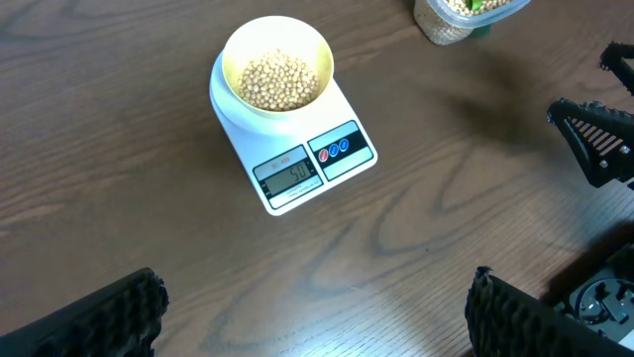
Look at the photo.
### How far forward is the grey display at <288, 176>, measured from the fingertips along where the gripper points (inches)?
10.6 inches.

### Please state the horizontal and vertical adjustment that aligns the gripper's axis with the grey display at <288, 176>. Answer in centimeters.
3.6 centimeters left; 9.1 centimeters down.

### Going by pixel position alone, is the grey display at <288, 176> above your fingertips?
Yes.

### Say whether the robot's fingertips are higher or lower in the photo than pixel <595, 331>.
Higher.

